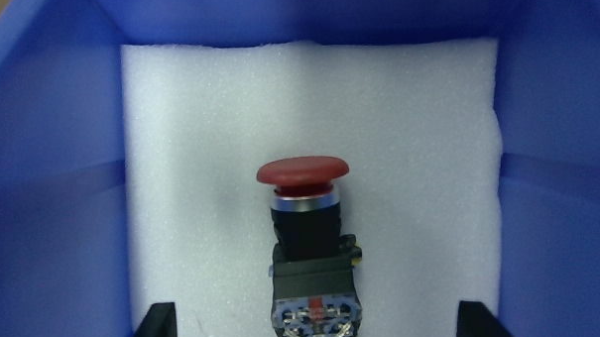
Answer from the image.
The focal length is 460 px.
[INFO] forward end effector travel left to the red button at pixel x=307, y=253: 2.9 centimeters
